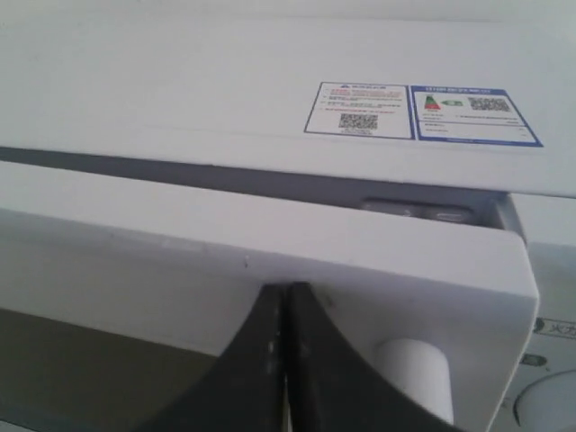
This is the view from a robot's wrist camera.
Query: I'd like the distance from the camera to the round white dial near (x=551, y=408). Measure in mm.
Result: 143mm
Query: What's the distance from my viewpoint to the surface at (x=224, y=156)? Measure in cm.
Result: 16.5cm
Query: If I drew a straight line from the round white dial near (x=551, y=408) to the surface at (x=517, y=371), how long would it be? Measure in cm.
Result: 1.4cm
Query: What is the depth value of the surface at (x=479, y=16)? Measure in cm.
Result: 38.3cm
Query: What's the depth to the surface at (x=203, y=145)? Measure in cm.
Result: 17.3cm
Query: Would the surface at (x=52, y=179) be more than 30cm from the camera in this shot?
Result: No
